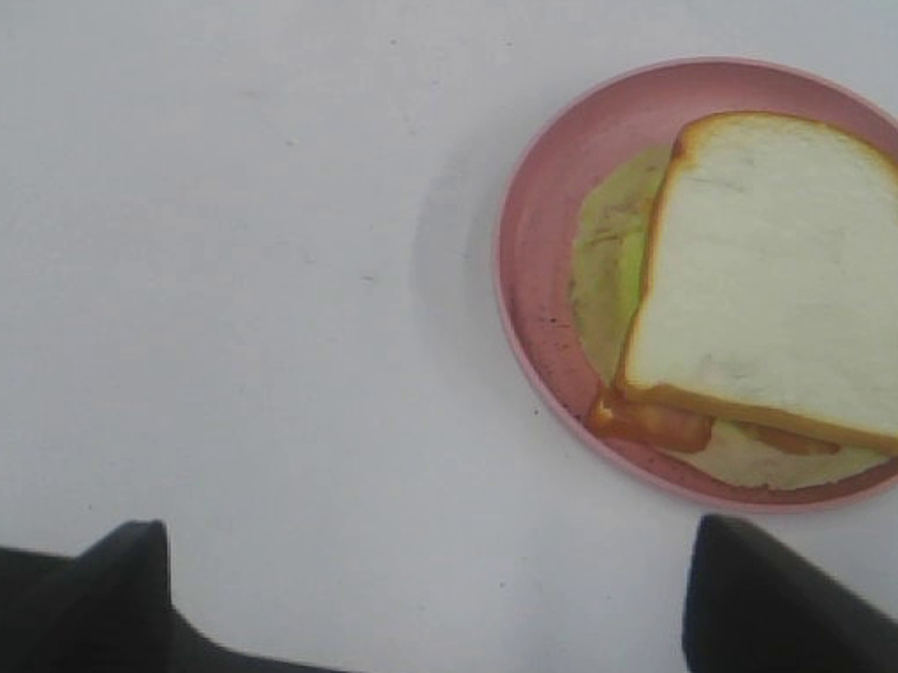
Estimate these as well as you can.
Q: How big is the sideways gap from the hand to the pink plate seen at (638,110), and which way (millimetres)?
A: Right: 104 mm
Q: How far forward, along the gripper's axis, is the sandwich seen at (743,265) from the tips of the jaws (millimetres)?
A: 231 mm
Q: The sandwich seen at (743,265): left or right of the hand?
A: Right
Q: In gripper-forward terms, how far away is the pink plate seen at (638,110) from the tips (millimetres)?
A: 322 mm
